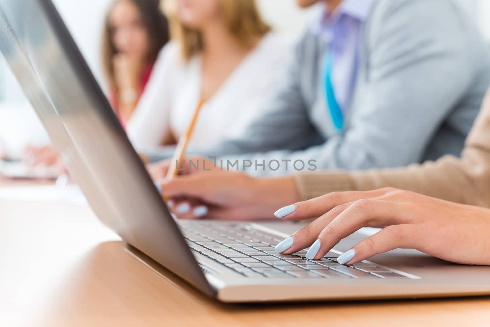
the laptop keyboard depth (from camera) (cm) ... 39.5
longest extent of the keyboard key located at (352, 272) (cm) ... 2.4
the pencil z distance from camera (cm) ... 65.4
